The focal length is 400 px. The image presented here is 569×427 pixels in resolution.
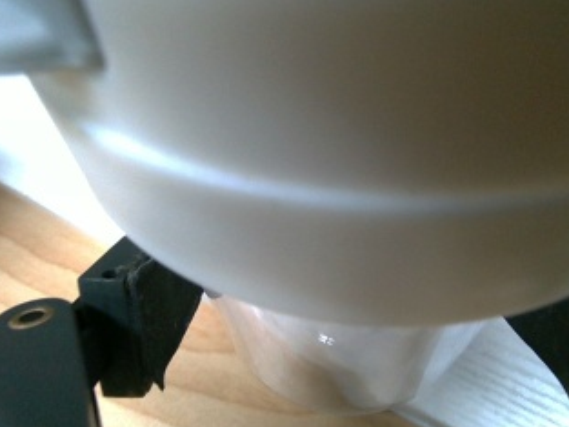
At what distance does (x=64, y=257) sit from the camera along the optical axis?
17.3cm

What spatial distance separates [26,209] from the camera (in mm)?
192

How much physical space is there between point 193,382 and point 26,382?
0.288 ft

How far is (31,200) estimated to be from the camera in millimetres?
179

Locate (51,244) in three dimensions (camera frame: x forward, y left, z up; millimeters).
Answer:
(178, 100, -13)

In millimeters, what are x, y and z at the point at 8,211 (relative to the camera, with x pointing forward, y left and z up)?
(192, 128, 1)

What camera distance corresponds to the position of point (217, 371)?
0.448 ft

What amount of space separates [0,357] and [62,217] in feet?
0.402

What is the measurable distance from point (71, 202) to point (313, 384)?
123 mm

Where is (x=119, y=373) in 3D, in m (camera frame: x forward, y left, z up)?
(0.075, 0.030, -0.030)

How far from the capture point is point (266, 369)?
13.3 cm

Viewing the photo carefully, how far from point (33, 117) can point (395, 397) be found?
21.4cm

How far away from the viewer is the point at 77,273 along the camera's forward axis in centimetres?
16.7

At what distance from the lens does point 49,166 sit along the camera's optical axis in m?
0.187

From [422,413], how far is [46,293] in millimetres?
146

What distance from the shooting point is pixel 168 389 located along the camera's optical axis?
13.5cm

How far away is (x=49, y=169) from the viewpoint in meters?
0.185
